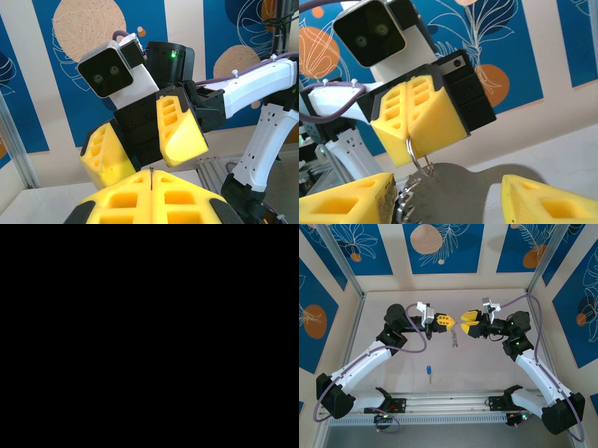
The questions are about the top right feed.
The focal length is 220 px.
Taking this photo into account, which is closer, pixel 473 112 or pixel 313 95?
pixel 473 112

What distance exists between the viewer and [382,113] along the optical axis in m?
0.138

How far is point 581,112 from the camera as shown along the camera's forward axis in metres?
0.833

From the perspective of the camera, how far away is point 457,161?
0.854 meters

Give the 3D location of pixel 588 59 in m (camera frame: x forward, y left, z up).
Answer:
(0.770, -0.489, 0.184)

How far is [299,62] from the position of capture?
0.698 meters

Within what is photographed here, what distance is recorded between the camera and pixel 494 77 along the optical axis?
76.4cm

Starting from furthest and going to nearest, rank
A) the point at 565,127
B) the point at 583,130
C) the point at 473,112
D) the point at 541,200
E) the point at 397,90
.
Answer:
the point at 565,127, the point at 583,130, the point at 473,112, the point at 397,90, the point at 541,200

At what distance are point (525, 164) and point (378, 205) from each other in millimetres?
699

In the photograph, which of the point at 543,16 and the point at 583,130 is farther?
the point at 583,130

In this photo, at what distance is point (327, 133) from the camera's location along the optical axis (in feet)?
1.483

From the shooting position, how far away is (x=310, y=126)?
0.447 meters

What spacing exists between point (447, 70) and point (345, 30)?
3.27 inches

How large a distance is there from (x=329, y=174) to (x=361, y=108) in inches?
43.20

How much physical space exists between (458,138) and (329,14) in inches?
28.37

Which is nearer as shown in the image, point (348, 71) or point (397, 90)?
point (397, 90)

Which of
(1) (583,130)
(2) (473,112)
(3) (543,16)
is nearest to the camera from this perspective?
(2) (473,112)

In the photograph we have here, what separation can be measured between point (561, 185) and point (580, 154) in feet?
0.463

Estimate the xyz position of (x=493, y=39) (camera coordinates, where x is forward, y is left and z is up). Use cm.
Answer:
(72.5, -14.7, 23.9)

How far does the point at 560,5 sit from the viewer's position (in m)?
0.705

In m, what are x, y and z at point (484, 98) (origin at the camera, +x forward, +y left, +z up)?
(0.186, -0.030, 0.011)

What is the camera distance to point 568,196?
0.073 m

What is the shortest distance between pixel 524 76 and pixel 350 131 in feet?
1.914
